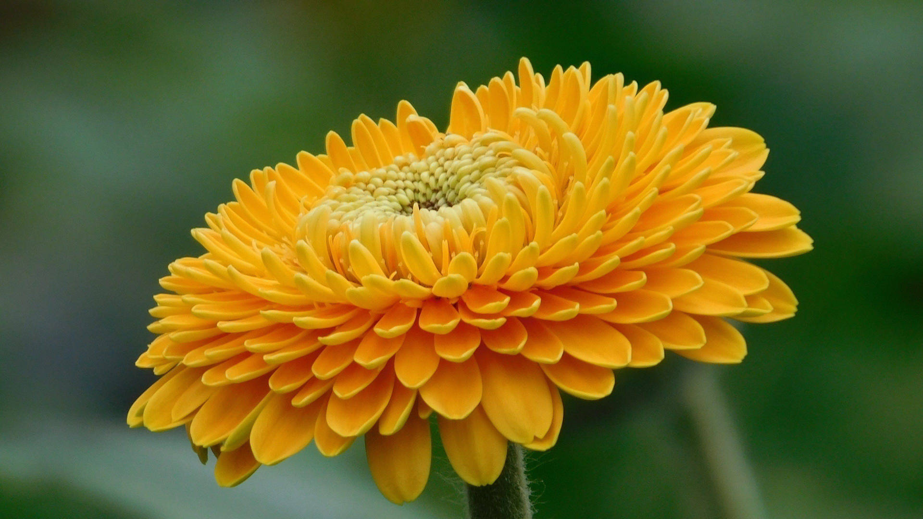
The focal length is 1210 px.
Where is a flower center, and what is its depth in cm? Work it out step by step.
Location: (422, 179)
Edges: (311, 209), (518, 146)
Size in the image = √((518 − 311)² + (209 − 146)²) = 216 px
Physical size ≈ 3.5 cm
Distance = focal length × physical size / size in the image = 1210 × 3.5 / 216 = 19.6 cm
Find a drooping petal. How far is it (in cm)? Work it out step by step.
Location: (515, 396)
Edges: (489, 350), (536, 436)
Size in the image = √((536 − 489)² + (436 − 350)²) = 98 px
Physical size ≈ 1.2 cm
Distance = focal length × physical size / size in the image = 1210 × 1.2 / 98 = 14.8 cm
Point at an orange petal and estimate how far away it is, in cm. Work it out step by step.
Location: (765, 244)
Edges: (708, 247), (813, 240)
Size in the image = √((813 − 708)² + (247 − 240)²) = 105 px
Physical size ≈ 1.5 cm
Distance = focal length × physical size / size in the image = 1210 × 1.5 / 105 = 17.3 cm
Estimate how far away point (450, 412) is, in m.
0.149
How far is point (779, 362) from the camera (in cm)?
22.9
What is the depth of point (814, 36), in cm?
25.5
